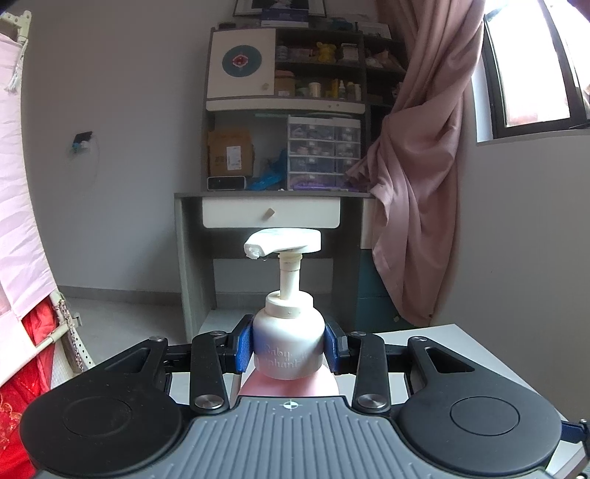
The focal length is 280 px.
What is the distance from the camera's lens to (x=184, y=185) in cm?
154.4

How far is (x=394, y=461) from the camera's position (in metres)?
0.041

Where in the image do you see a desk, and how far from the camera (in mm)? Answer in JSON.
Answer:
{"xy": [271, 217], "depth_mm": 1125}

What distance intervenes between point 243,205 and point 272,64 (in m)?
0.828

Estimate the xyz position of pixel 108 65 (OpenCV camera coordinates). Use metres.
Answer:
(-1.225, -1.263, 1.280)

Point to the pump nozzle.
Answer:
(254,252)

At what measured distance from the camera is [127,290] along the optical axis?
1.664m

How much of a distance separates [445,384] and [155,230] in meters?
1.763

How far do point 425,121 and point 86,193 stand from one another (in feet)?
6.428

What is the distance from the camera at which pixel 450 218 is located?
1.040m

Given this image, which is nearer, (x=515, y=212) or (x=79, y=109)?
(x=515, y=212)

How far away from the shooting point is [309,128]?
1.320 meters

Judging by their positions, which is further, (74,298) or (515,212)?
(74,298)

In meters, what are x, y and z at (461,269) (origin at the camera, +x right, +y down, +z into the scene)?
(0.693, 0.066, 1.014)

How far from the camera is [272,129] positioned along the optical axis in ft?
4.831

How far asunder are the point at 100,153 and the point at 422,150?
5.945 feet

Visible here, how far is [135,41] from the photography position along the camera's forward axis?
1266mm

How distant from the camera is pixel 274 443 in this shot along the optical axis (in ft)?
0.160

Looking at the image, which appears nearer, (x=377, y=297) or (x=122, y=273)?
(x=377, y=297)

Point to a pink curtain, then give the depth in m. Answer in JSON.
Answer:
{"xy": [416, 184], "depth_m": 1.081}
